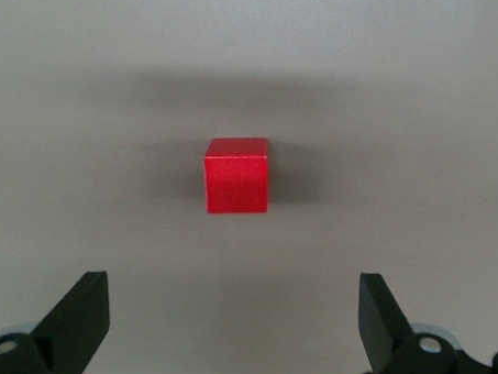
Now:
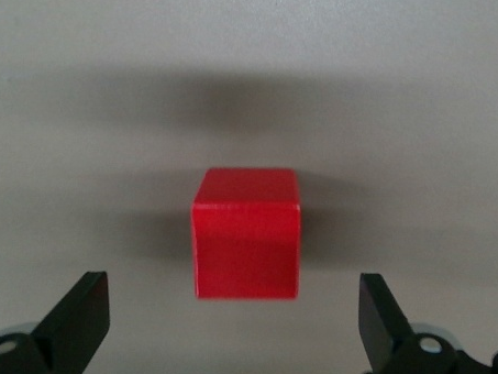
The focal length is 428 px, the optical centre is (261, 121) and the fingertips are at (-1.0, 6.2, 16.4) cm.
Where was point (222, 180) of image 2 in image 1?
[225, 146]
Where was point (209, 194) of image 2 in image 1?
[214, 150]
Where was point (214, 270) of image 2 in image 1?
[218, 195]
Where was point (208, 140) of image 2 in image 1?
[210, 119]
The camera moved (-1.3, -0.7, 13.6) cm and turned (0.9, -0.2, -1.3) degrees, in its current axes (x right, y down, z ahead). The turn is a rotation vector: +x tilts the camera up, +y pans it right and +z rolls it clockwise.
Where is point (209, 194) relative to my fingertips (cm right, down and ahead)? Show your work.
Same point in image 1: (214, 150)
Lens distortion: small
With the camera's turn undone = (214, 150) rotated by (-0.9, 0.2, 1.3) degrees = (215, 156)
Disparity in y = 156 - 194 = -38 px
Pixels from centre = 156 - 121 = 35 px
Depth = (focal length * move down - pixels from centre * move ahead) / disparity = (428 * (-0.7) - 35 * 13.6) / (-38) = (-299.6 - 476) / (-38) = -775.6 / (-38) = 20.4 cm
Right of the camera = (x - centre x) * depth / focal length = (209 - 261) * 20.4 / 428 = -2.5 cm
Down from the camera = (y - centre y) * depth / focal length = (194 - 121) * 20.4 / 428 = 3.5 cm
From the fingertips = (right, down, depth) - fingertips = (-2.5, 3.5, 20.4) - (-1.0, 6.2, 16.4) = (-1.5, -2.7, 4.0) cm
Between the fingers? no
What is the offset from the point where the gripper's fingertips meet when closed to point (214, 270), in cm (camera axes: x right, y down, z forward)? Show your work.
Same point in image 1: (218, 195)
Lens distortion: small
With the camera's turn undone = (218, 195) rotated by (-0.9, 0.2, 1.3) degrees = (218, 201)
Disparity in y = 201 - 270 = -69 px
Pixels from centre = 201 - 121 = 80 px
Depth = (focal length * move down - pixels from centre * move ahead) / disparity = (428 * (-0.7) - 80 * 13.6) / (-69) = (-299.6 - 1088) / (-69) = -1387.6 / (-69) = 20.1 cm
Right of the camera = (x - centre x) * depth / focal length = (214 - 261) * 20.1 / 428 = -2.2 cm
Down from the camera = (y - centre y) * depth / focal length = (270 - 121) * 20.1 / 428 = 7.0 cm
From the fingertips = (right, down, depth) - fingertips = (-2.2, 7.0, 20.1) - (-1.0, 6.2, 16.4) = (-1.2, 0.8, 3.7) cm
Between the fingers? no
